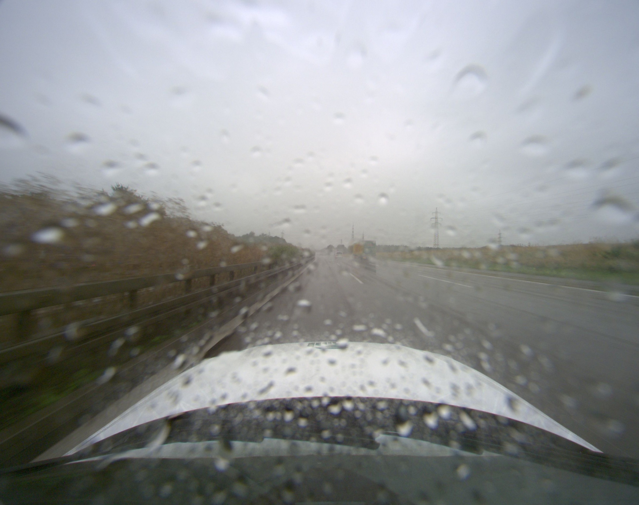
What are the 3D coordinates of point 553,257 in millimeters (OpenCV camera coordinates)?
(18125, 464, 18881)

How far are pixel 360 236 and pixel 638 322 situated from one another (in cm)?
4095

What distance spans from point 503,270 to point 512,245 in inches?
402

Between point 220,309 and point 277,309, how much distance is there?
1482 mm

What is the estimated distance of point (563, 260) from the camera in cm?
1775

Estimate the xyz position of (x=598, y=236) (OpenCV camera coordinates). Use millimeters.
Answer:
(21284, -1155, 18546)

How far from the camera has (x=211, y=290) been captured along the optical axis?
546cm

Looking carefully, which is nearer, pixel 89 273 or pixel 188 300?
pixel 89 273

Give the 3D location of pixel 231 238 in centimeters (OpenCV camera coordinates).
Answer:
(-296, -39, 764)

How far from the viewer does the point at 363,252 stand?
149 feet

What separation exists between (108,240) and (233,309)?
10.7 ft

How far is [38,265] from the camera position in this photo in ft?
8.85

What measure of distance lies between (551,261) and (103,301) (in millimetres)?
25997

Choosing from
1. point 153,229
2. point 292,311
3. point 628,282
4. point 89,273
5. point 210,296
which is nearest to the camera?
point 89,273

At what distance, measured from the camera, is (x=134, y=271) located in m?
3.92

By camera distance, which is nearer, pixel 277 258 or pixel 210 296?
pixel 210 296

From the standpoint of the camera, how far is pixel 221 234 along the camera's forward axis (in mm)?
7407

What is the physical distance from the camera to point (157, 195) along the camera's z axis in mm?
4858

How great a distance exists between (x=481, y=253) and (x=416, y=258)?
1546 cm

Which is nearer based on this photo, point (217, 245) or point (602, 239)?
point (217, 245)

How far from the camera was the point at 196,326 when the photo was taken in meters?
4.58

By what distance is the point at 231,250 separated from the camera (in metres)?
7.44

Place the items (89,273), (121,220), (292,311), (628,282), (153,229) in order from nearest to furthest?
(89,273)
(121,220)
(153,229)
(292,311)
(628,282)
